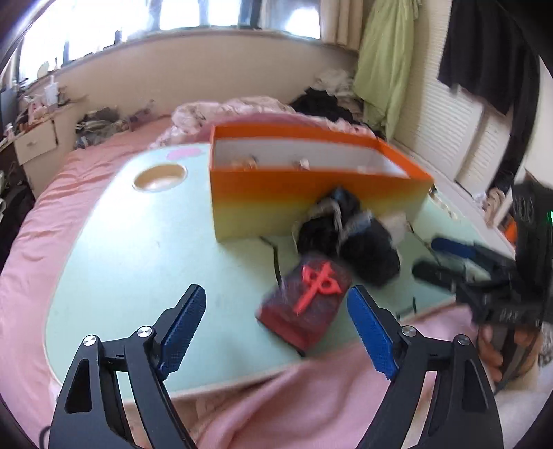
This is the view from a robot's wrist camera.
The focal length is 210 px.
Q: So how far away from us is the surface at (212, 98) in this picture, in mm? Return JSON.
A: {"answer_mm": 1097}
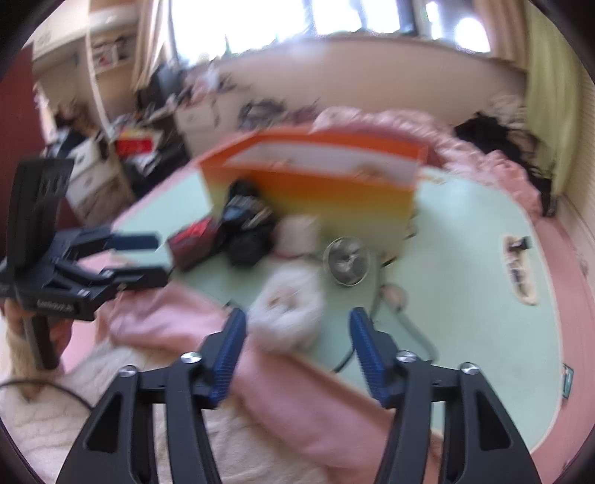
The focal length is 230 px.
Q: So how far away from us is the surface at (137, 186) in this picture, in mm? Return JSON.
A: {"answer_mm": 1348}
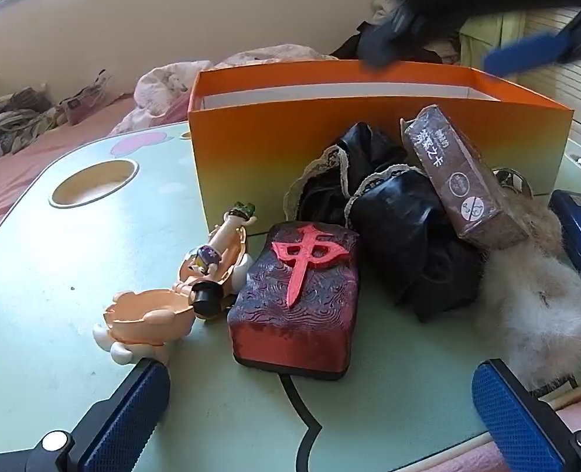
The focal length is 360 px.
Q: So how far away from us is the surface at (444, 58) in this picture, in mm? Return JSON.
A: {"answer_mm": 1074}
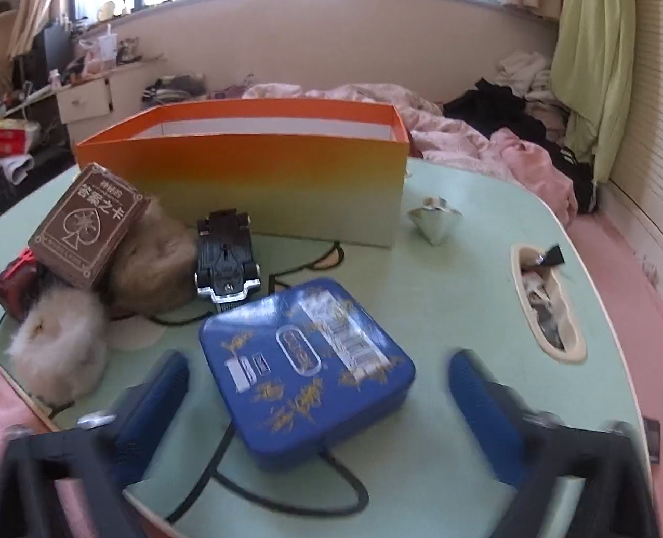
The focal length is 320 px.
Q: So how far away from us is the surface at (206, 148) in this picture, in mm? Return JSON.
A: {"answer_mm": 172}
